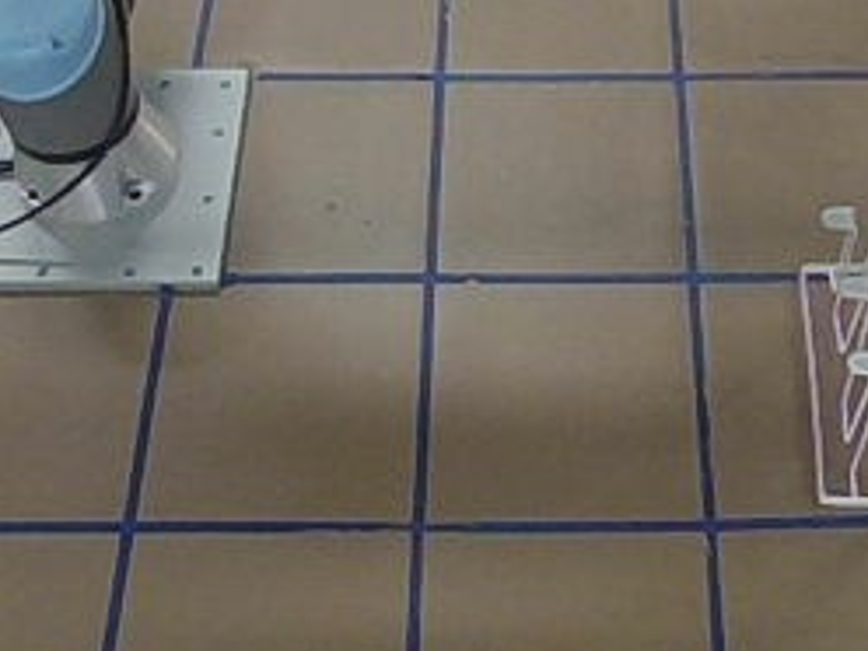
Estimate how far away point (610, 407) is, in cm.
111.3
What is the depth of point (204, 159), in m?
1.228
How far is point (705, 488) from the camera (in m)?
1.076
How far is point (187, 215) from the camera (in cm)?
120.2
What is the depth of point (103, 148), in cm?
112.4
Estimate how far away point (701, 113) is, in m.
1.269
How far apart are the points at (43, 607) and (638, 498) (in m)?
0.486
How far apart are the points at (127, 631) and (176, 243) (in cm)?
35.9
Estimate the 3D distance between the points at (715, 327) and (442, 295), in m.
0.247
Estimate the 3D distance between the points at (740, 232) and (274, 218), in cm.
43.7
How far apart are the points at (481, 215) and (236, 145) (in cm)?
25.1
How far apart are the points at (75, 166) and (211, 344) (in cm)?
19.5
